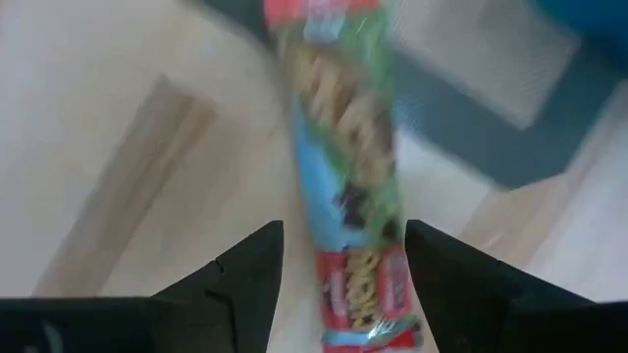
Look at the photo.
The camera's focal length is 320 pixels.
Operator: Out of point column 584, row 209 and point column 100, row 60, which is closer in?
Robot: point column 100, row 60
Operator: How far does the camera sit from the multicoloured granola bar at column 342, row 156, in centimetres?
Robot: 10.9
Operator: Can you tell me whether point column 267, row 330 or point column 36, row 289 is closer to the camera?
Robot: point column 267, row 330
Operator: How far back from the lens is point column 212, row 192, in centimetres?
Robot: 12.3
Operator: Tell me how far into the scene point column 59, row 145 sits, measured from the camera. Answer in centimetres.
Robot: 11.4
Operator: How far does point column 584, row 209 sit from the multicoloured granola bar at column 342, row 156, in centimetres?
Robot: 12.4
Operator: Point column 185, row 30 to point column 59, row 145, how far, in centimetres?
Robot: 6.2
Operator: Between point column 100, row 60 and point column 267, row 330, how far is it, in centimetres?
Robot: 10.9
